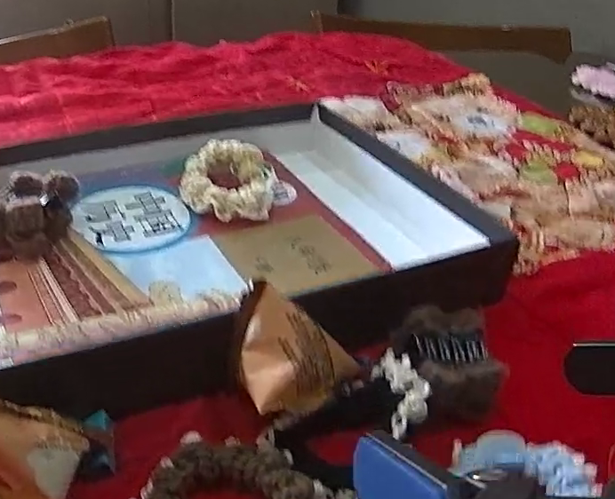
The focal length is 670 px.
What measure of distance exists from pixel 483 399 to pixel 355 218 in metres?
0.17

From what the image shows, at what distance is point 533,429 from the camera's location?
27.6 cm

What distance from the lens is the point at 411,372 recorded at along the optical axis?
9.92 inches

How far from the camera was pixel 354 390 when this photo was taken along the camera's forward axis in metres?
0.26

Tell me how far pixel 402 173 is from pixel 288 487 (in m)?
0.25

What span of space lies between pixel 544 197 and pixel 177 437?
1.130ft

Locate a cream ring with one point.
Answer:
(229, 177)

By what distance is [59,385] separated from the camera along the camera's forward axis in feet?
0.76

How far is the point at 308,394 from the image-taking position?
243mm

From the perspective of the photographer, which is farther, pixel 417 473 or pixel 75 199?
pixel 75 199

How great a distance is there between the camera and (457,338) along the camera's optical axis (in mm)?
288

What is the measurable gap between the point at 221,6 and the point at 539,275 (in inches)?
52.52

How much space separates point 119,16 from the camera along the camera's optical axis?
4.647ft

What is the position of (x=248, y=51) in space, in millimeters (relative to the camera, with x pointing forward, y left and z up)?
(714, 60, 221)

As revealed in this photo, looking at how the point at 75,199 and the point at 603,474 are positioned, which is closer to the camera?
the point at 603,474

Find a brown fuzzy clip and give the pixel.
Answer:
(19, 217)

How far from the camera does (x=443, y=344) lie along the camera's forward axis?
0.28m

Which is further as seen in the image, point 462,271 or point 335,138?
point 335,138

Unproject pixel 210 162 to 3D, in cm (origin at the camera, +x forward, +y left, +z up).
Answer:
(41.3, 6.1, 5.5)
